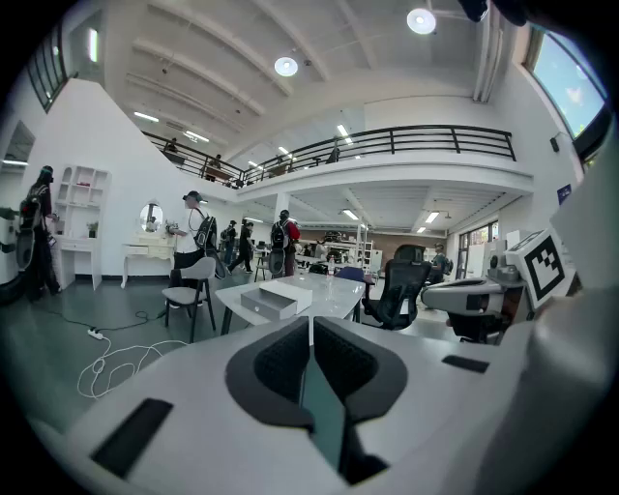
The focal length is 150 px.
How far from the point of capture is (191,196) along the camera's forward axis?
5.288ft

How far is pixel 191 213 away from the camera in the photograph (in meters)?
1.603

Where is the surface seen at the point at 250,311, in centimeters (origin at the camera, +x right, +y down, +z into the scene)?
(-24.6, 27.9, 56.5)

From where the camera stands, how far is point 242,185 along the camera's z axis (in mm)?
5094

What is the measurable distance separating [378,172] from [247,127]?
630.3 cm

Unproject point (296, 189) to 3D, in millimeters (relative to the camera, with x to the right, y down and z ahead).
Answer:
(-303, -1373, 3388)

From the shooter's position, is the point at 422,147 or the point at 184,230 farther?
the point at 422,147

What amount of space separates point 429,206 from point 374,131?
245.5cm

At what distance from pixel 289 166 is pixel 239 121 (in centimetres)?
381.5

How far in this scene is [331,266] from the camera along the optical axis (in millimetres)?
1441

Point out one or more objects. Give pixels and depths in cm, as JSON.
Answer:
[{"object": "box", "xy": [280, 298], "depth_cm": 65.9}]

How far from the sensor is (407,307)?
1.176m

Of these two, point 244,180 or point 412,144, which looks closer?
point 412,144

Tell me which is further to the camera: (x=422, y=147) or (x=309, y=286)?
(x=422, y=147)

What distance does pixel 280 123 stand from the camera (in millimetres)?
4142

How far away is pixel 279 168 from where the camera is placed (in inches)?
166.34

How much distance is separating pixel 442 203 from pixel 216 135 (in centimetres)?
898.2

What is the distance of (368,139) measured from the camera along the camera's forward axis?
2.572 m
